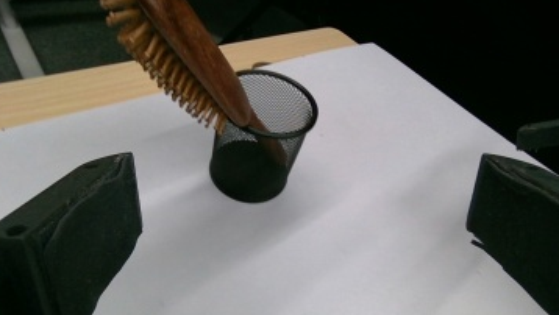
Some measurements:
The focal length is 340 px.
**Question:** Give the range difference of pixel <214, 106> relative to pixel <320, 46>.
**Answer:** Around -16.0 in.

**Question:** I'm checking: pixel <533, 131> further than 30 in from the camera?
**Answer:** No.

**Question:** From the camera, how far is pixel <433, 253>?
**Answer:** Around 13.9 in.

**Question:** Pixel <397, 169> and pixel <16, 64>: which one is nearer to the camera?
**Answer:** Pixel <397, 169>.

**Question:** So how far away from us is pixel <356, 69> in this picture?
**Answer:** Around 22.5 in.

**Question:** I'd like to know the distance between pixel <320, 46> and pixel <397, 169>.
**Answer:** Around 12.4 in.

